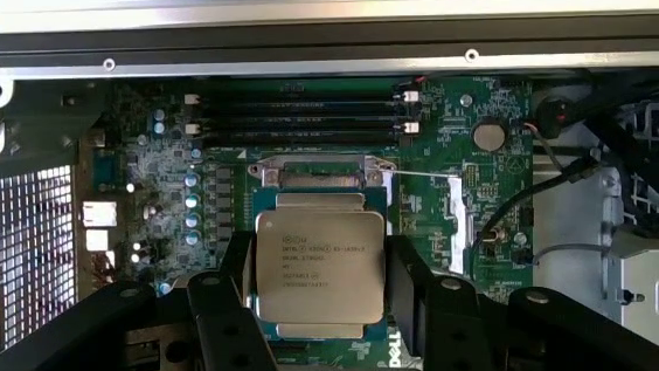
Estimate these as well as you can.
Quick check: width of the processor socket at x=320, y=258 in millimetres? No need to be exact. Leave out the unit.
38

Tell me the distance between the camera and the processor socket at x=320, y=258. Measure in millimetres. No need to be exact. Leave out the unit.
137

